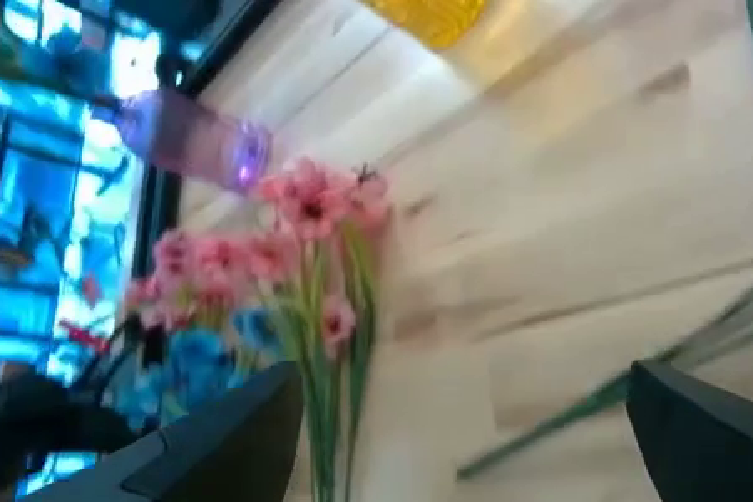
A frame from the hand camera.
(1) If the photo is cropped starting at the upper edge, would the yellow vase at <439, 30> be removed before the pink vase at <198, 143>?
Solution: yes
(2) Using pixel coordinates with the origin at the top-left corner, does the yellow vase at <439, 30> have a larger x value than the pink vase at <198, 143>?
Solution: yes
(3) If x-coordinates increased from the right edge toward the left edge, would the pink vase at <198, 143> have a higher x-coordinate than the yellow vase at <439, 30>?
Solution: yes
